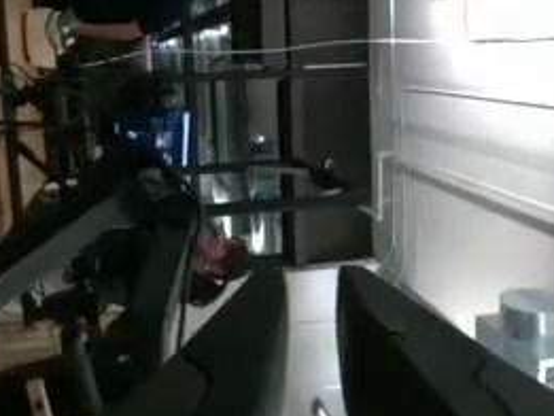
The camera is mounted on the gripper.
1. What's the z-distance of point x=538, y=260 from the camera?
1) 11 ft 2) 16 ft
1
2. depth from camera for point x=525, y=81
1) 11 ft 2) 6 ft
1
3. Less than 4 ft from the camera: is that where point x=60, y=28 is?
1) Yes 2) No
2
